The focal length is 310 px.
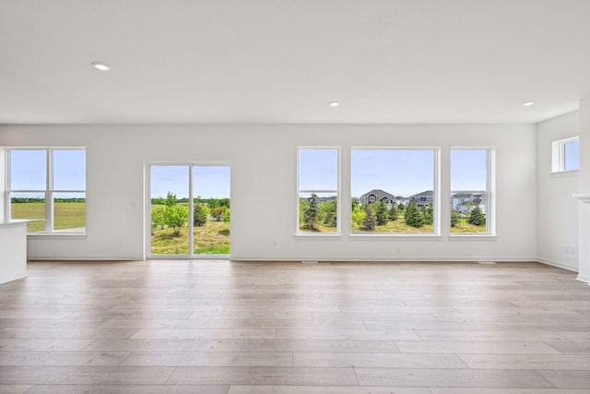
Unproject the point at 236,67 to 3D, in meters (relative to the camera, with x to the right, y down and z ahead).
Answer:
(-0.66, -1.46, 3.55)

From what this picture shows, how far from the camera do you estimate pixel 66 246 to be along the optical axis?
20.4ft

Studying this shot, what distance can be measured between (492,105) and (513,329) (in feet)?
11.7

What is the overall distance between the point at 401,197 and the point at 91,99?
222 inches

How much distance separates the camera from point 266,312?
130 inches

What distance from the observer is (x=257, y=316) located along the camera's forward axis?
3186mm

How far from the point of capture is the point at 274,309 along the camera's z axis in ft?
11.2

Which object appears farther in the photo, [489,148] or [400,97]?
[489,148]

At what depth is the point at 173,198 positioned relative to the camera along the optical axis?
251 inches

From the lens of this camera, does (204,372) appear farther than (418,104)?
No

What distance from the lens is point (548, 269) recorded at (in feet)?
17.6

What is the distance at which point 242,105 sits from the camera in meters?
4.95

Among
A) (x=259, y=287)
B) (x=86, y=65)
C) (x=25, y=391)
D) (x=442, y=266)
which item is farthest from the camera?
(x=442, y=266)

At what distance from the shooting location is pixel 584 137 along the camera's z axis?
185 inches

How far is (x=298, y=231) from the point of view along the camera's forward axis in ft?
20.6

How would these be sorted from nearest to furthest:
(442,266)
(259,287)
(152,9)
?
(152,9) → (259,287) → (442,266)

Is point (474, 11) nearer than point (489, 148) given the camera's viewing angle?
Yes

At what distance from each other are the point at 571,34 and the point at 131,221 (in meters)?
6.94

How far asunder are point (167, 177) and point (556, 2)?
6178 millimetres

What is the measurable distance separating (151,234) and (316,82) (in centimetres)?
457

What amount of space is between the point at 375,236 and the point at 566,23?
168 inches

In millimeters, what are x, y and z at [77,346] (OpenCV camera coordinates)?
(-1760, 1211, 2545)

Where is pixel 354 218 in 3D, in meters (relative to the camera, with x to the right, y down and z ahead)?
(1.20, 0.43, 6.33)
